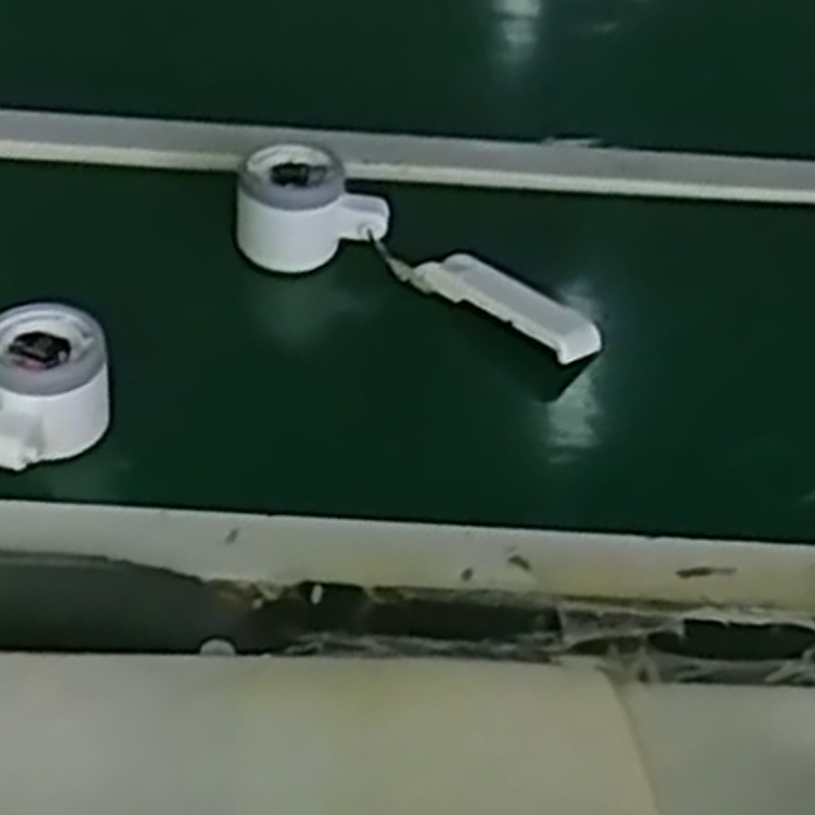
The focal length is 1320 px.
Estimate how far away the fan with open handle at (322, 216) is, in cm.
72.4
